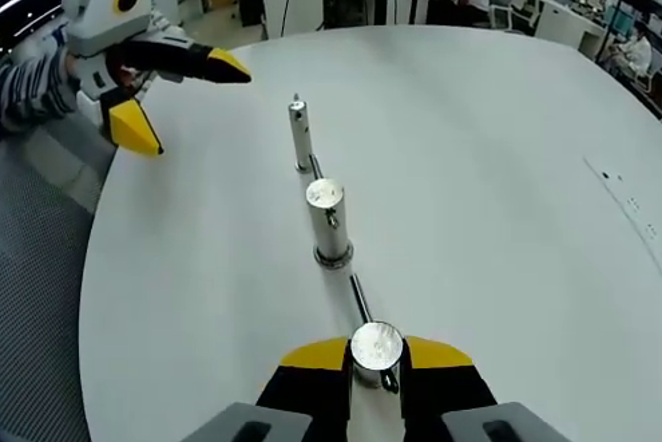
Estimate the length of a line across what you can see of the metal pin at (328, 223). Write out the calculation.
Actual size ≈ 2.0 cm
Opposite edges: (311, 226), (346, 221)
Size in pixels = √((346 − 311)² + (226 − 221)²) = 35 px
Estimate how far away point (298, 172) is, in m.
0.239
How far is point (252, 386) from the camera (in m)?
0.138
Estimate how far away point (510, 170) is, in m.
0.249
